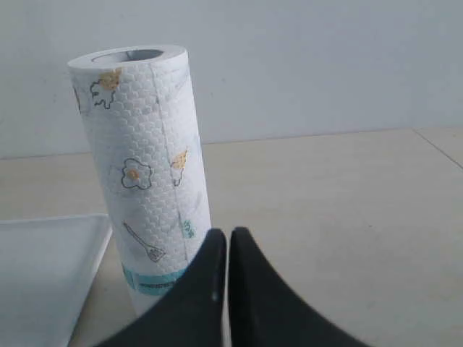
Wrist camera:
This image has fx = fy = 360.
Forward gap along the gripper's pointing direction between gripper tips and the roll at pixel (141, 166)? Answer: 12.5 centimetres
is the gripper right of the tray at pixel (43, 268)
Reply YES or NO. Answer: YES
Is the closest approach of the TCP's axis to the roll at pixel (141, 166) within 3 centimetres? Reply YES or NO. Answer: NO
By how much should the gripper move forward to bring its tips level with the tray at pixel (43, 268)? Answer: 24.7 centimetres
